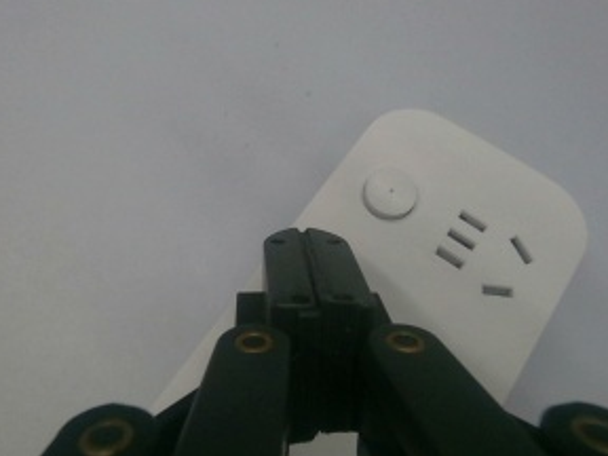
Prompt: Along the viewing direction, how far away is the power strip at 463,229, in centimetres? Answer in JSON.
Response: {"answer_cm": 12.1}

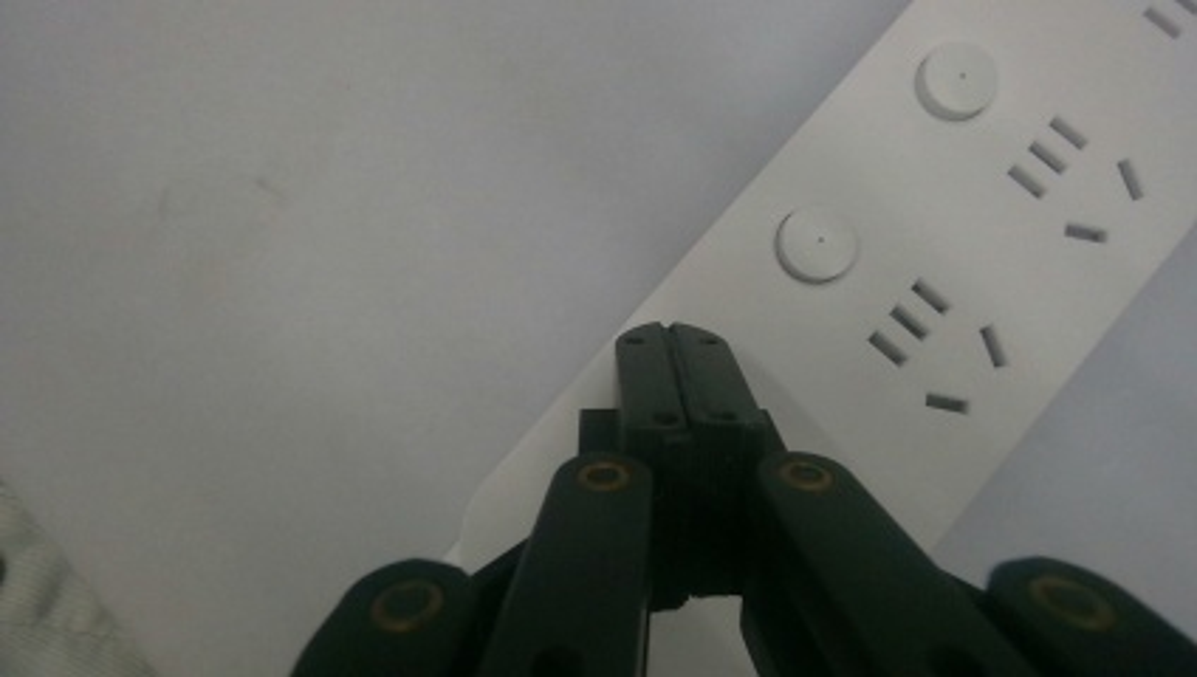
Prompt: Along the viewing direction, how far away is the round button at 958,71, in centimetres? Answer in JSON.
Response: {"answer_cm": 11.3}

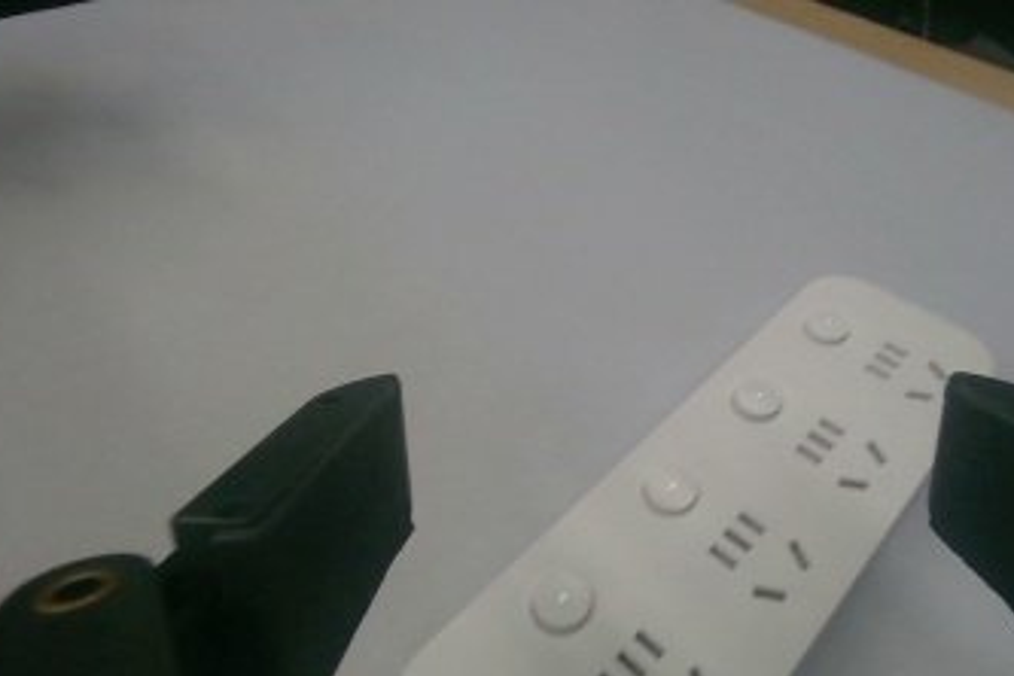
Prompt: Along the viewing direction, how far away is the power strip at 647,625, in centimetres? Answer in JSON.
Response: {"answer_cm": 15.5}

